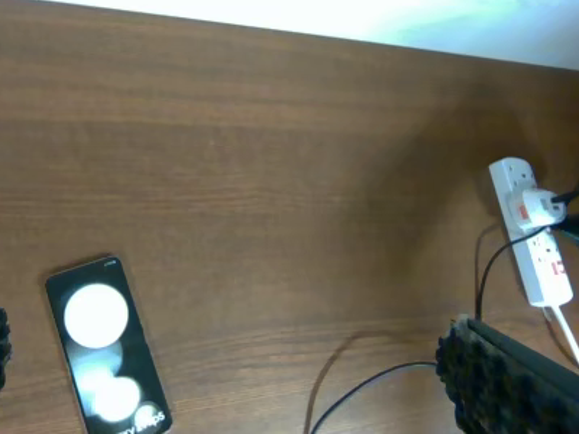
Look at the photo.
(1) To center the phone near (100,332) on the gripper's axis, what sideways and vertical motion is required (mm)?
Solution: 122 mm left, then 244 mm down.
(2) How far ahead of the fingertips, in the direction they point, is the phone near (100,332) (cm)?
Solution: 24.9 cm.
